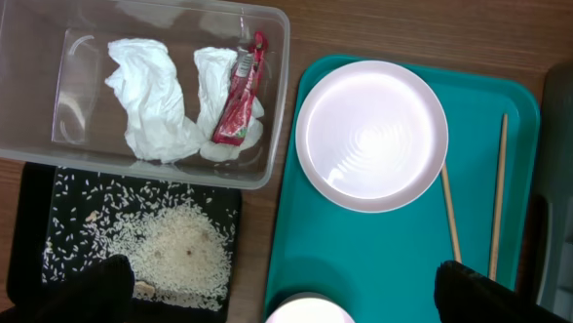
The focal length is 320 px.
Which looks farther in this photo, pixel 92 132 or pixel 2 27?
pixel 92 132

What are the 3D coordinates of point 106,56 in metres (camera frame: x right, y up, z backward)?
(-0.236, 0.138, -0.412)

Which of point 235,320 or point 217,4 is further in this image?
point 235,320

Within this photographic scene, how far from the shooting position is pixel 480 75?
16.01 inches

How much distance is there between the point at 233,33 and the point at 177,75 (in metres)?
0.096

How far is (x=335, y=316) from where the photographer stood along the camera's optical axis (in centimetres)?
36.9

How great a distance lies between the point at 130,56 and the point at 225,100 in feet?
0.422

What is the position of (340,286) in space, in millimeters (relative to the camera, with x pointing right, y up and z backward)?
(69, -160, -404)

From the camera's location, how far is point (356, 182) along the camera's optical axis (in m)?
0.400

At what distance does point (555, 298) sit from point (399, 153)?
0.766 ft

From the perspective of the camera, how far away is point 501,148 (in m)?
0.401

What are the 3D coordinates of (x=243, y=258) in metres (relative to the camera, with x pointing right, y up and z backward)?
(-0.056, -0.124, -0.408)

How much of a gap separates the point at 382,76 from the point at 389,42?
0.177 feet

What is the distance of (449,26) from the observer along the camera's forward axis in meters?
0.409

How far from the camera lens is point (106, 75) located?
412 millimetres

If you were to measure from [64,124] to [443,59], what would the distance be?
0.501m

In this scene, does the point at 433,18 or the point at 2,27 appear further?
the point at 433,18

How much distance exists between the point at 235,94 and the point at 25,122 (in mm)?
251

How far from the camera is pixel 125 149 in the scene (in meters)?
0.409

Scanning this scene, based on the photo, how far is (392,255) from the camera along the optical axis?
403mm

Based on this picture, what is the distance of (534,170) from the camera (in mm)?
400
